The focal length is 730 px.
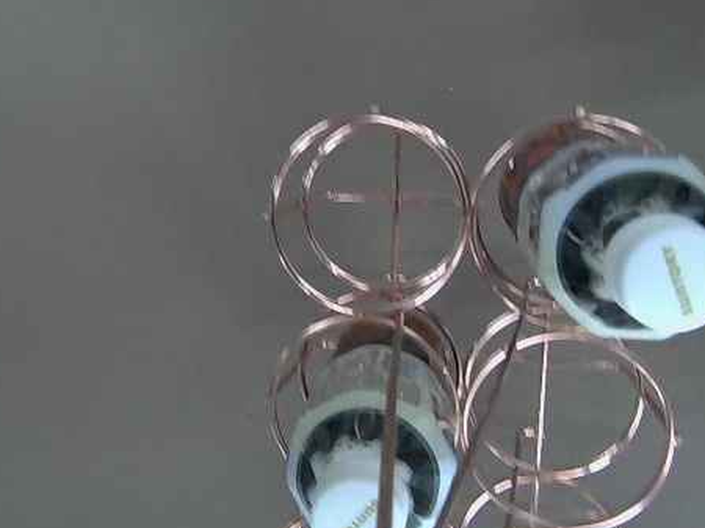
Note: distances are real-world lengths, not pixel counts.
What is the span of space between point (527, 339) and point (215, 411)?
228 mm

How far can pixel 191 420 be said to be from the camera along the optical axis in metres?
0.531

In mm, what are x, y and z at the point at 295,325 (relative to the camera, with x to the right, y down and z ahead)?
(-41, 44, 523)

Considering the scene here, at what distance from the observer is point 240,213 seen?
52.3cm

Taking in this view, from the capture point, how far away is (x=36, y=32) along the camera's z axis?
53.2 centimetres

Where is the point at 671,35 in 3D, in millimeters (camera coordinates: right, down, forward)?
(214, -153, 494)

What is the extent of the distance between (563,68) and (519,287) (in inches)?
6.01

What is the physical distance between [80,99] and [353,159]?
0.207 meters

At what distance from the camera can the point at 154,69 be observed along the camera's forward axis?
52.5 centimetres

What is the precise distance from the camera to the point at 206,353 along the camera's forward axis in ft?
1.734

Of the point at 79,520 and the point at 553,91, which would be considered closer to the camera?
the point at 553,91

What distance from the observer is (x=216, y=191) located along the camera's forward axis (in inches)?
20.64

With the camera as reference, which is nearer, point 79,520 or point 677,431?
point 677,431

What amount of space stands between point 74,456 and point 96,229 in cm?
17.1

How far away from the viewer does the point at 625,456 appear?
1.658 feet

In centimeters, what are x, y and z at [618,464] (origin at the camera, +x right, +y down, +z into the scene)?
(18.1, 13.7, 50.6)

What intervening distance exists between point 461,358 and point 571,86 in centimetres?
20.0

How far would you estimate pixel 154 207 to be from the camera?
0.529 metres

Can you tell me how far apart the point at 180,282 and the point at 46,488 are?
0.187 meters

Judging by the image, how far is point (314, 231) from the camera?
52.0cm
